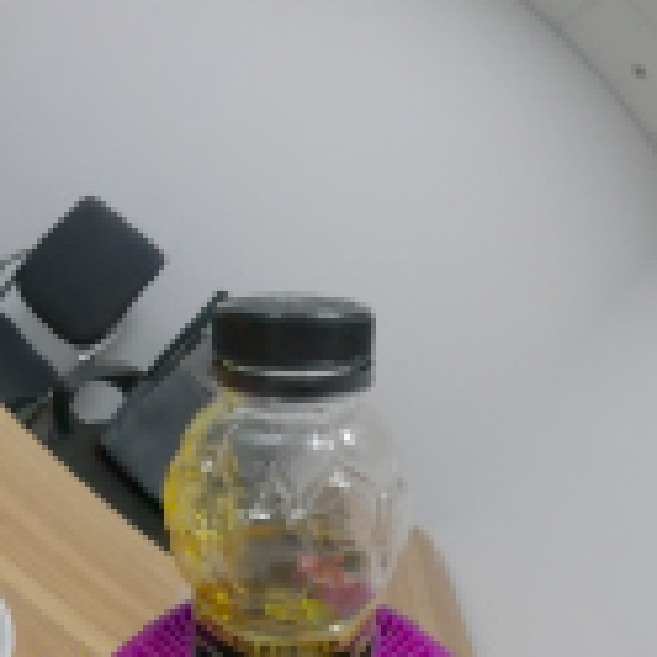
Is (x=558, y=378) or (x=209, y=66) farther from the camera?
(x=558, y=378)

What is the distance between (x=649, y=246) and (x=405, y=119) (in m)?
1.141

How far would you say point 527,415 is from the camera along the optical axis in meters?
1.606

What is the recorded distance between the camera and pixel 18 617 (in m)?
0.265

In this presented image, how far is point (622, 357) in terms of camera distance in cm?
137.8

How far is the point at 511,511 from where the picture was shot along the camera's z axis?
1288 mm

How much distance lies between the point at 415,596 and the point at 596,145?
70.45 inches

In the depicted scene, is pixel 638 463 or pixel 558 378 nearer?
pixel 638 463

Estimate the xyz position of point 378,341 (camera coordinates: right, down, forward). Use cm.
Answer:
(17.5, 4.1, 160.4)

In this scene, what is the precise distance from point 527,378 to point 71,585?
5.389 feet

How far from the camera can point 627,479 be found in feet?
3.277

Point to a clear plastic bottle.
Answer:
(278, 527)

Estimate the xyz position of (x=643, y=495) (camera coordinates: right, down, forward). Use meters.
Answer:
(0.818, 0.365, 0.914)

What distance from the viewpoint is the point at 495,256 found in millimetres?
1587

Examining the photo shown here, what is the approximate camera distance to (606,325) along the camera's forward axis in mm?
1586

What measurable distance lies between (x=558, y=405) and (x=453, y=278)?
0.588 meters

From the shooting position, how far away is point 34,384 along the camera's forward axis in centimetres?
107.1

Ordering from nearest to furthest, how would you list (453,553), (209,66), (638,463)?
(638,463), (453,553), (209,66)
